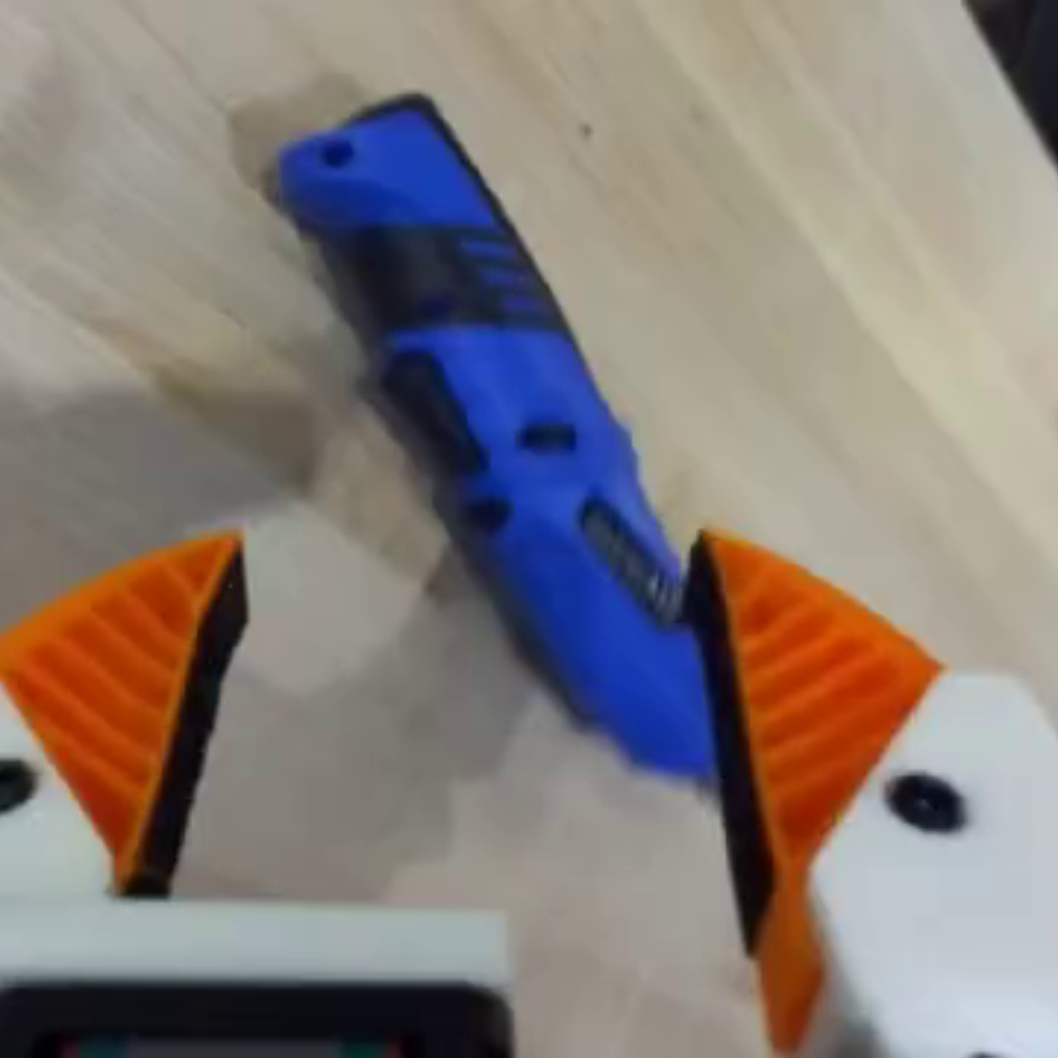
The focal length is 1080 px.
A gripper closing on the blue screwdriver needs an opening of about 4.9 centimeters.
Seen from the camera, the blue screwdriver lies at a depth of 26.3 centimeters.
